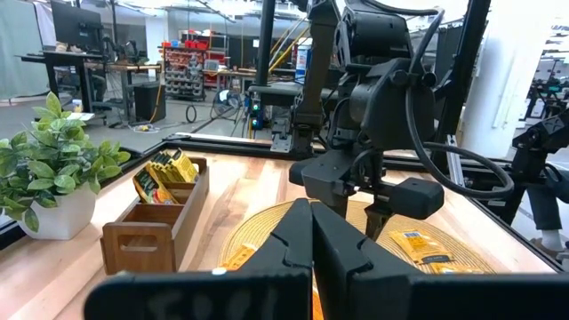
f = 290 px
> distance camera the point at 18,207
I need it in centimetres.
It's roughly 35.4 cm from the lens.
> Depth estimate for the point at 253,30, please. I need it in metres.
Depth: 4.079 m.
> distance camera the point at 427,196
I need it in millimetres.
281 mm or so.
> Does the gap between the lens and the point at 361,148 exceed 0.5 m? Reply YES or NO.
NO
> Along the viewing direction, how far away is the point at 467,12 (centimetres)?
I'd say 61.8 cm.
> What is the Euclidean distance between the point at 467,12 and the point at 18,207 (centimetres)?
Around 86.0 cm, point to point.
